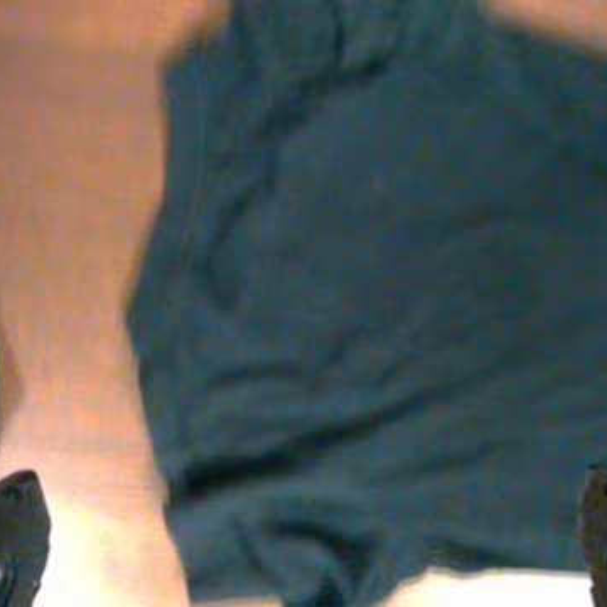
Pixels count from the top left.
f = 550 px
What side-to-side motion aligns the claw with the dark garment at (496, 284)? (in mm)
right: 107 mm

What is the distance between the camera and the dark garment at (496, 284)? (in mm)
approximately 325 mm

